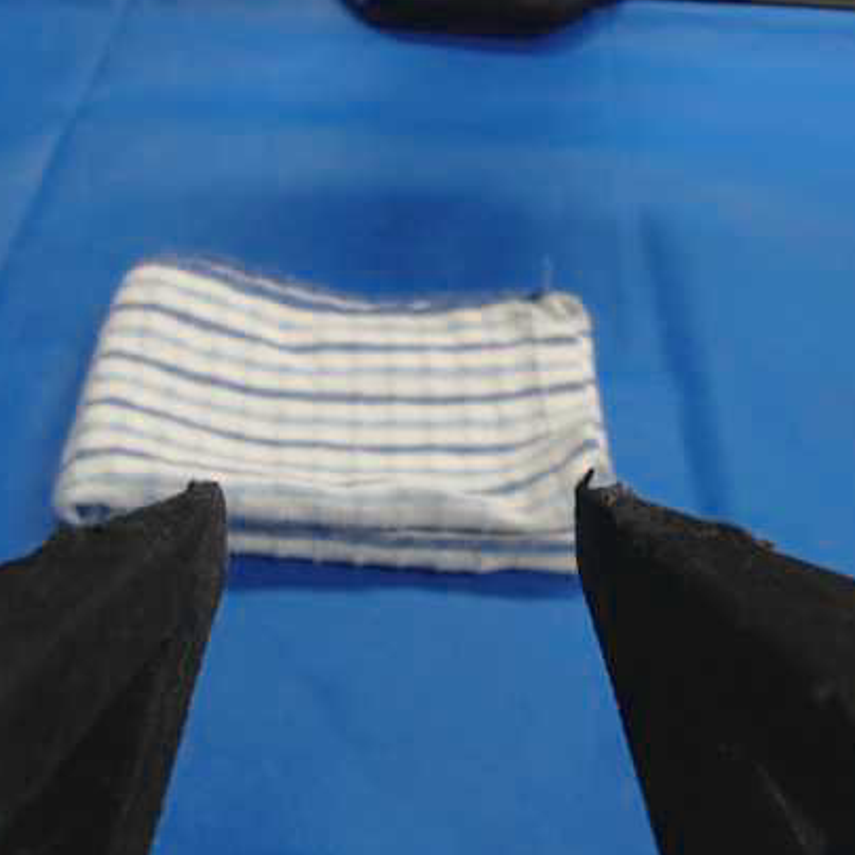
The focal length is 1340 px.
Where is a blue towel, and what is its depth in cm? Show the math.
Location: (340, 419)
Endpoints: (80, 396), (603, 440)
Apparent size = sqrt((603 - 80)^2 + (440 - 396)^2) = 525 px
True size: about 18.1 cm
Distance from the camera = focal length * true size / apparent size = 1340 * 18.1 / 525 = 46.2 cm
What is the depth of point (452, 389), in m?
0.505
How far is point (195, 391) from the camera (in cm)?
49.2
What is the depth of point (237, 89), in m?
0.691
